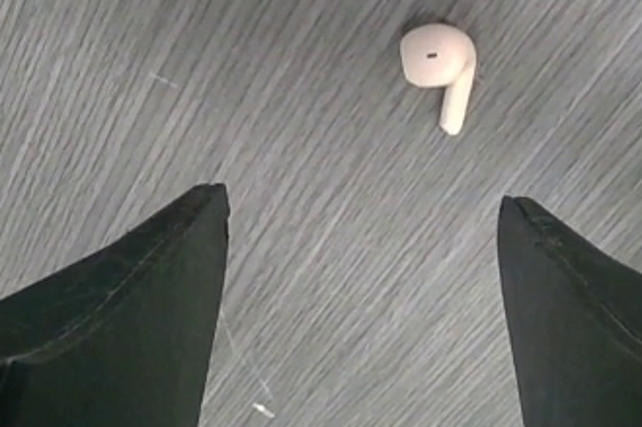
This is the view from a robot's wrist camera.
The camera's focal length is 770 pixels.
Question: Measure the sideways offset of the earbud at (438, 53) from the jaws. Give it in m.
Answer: 0.018 m right.

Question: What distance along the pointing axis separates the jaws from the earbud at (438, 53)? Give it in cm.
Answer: 4.6 cm.

